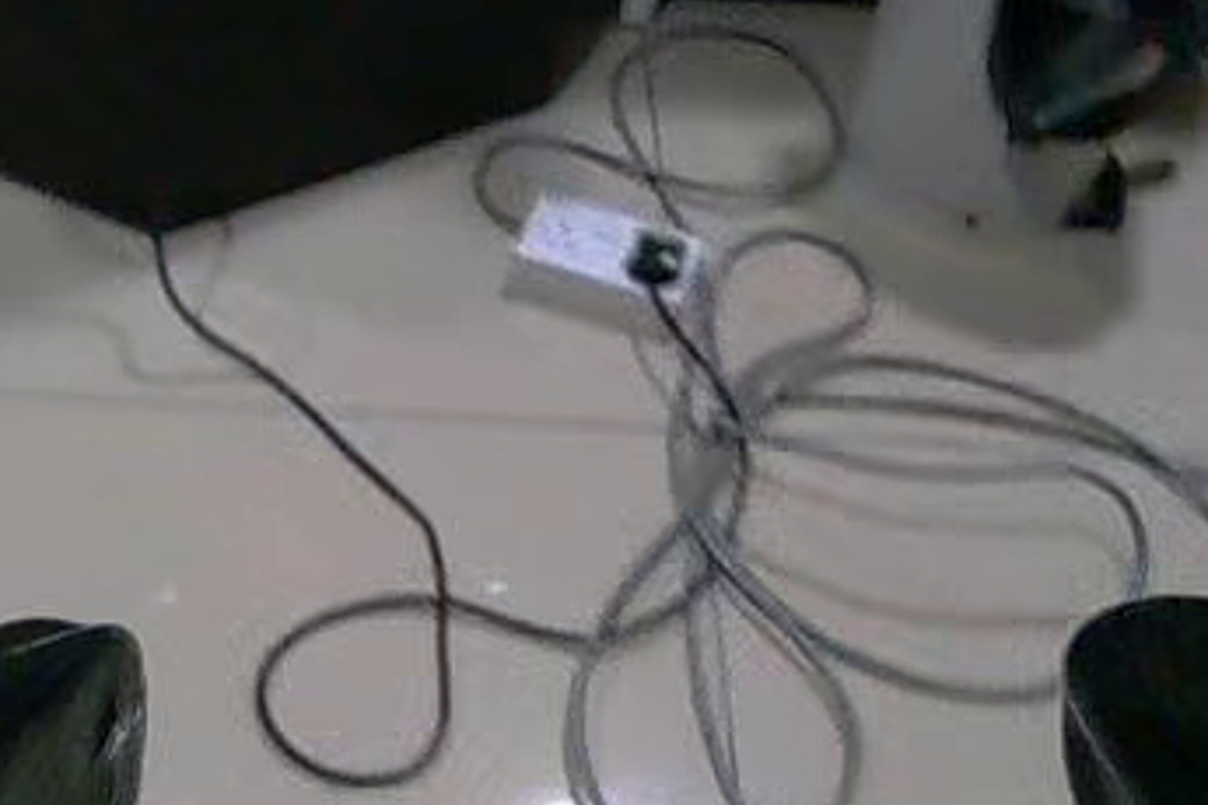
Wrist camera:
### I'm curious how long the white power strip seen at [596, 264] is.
around 14.0 cm

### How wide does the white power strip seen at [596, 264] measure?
around 8.7 cm

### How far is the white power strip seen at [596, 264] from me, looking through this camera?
around 107.9 cm

